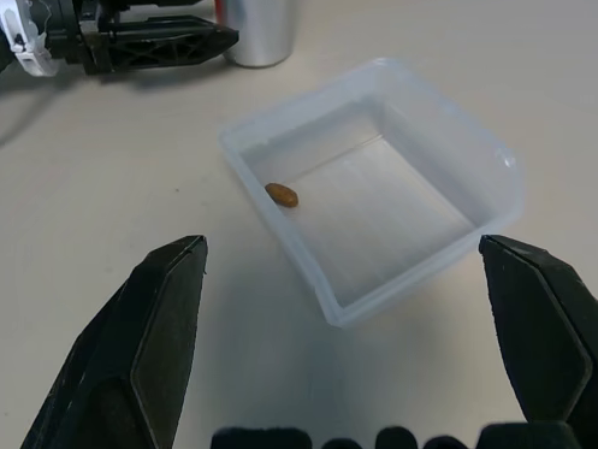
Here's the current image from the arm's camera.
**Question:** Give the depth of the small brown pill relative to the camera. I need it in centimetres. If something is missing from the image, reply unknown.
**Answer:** 24.4 centimeters

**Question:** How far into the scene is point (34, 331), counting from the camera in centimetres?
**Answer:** 22.3 centimeters

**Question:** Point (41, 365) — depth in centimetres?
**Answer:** 21.1 centimeters

